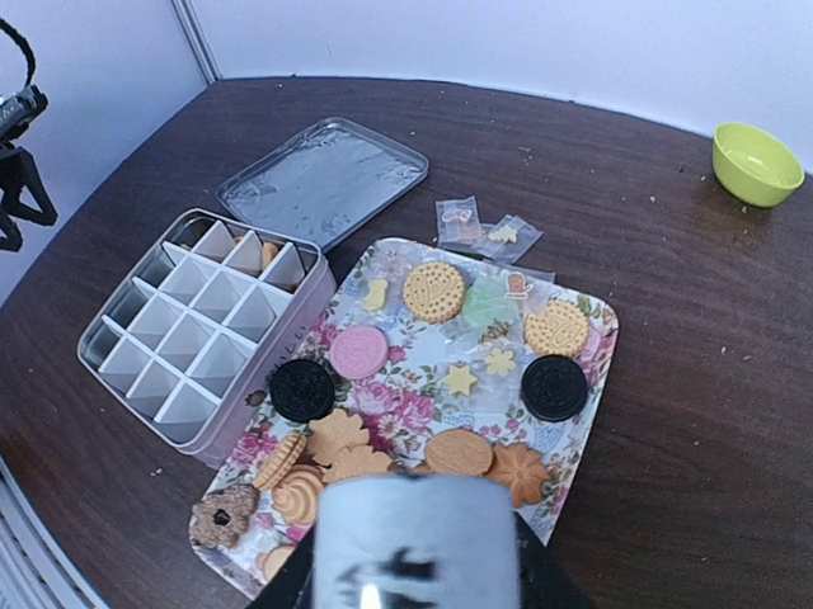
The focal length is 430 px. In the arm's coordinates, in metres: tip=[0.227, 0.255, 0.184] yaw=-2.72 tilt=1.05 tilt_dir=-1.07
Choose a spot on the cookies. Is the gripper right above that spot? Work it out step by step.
Cookies: pixel (457, 451)
Spot straight below the gripper: (419, 531)
Gap right in the image ≈ 0.001 m
Gap up in the image ≈ 0.066 m
Image right, in the arm's axes = (cos(yaw), sin(yaw)) = (cos(-2.72), sin(-2.72)) = (-0.912, -0.409)
Image up, in the arm's axes = (-sin(yaw), cos(yaw)) = (0.409, -0.912)
Move = gap right * image right + gap up * image up = 0.001 * (-0.912, -0.409) + 0.066 * (0.409, -0.912) = (0.026, -0.061) m
Goal = tip + move = (0.227, 0.255) + (0.026, -0.061) = (0.253, 0.194) m
Distance to move = sqrt(0.026^2 + (-0.061)^2) = 0.066 m
Lined up (within 0.02 m)? 0.066 >= 0.02, so no
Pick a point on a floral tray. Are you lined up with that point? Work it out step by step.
Floral tray: pixel (607, 333)
Spot straight below the gripper: (419, 531)
Gap right in the image ≈ 0.115 m
Gap up in the image ≈ 0.141 m
Image right, in the arm's axes = (cos(yaw), sin(yaw)) = (cos(-2.72), sin(-2.72)) = (-0.912, -0.409)
Image up, in the arm's axes = (-sin(yaw), cos(yaw)) = (0.409, -0.912)
Move = gap right * image right + gap up * image up = 0.115 * (-0.912, -0.409) + 0.141 * (0.409, -0.912) = (-0.047, -0.176) m
Goal = tip + move = (0.227, 0.255) + (-0.047, -0.176) = (0.180, 0.079) m
Distance to move = sqrt((-0.047)^2 + (-0.176)^2) = 0.182 m
Lined up (within 0.02 m)? 0.182 >= 0.02, so no
